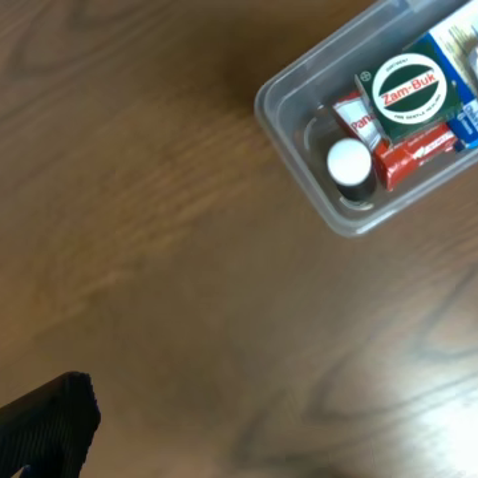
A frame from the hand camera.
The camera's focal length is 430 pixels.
Width across the white cap, please. Roughly is fine.
I'd put it at 3 cm.

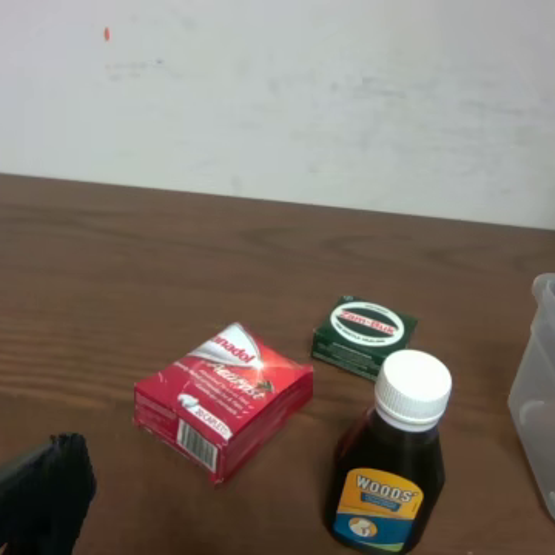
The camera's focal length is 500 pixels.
Width across the red box seen at (215,403), please. Roughly is fine.
I'd put it at 8 cm.

